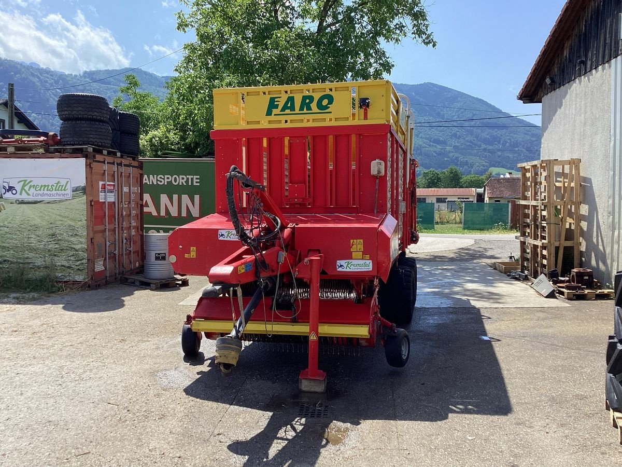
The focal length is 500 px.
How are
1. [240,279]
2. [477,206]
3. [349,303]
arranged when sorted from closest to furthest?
[240,279] < [349,303] < [477,206]

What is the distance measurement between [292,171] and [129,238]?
675 cm

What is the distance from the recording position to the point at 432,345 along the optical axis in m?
6.41

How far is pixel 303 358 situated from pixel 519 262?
9152 millimetres

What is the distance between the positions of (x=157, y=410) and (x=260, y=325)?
4.01 feet

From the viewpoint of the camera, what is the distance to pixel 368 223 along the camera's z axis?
4.86 m

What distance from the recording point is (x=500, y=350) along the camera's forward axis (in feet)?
20.2

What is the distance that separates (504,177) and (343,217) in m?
72.9

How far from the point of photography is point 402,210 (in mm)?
7629

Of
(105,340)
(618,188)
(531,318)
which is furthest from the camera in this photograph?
(618,188)

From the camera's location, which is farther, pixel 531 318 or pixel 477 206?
pixel 477 206

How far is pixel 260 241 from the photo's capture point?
4406 mm

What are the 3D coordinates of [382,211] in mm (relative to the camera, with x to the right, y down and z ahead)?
(812, -245, 5684)

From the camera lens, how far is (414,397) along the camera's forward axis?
4.65 meters

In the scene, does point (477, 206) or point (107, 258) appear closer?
point (107, 258)

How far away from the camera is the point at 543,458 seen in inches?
138

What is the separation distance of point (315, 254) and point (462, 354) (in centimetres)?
254

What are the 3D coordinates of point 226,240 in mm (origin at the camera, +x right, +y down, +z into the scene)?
(-839, 70, 4969)

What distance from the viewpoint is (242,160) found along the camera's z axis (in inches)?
235

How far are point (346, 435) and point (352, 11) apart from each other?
16.0 metres

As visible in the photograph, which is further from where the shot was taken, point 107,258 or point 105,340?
point 107,258

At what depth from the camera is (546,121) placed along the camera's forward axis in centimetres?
1336

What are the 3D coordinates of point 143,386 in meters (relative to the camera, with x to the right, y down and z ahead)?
(-1.64, 1.50, 4.88)
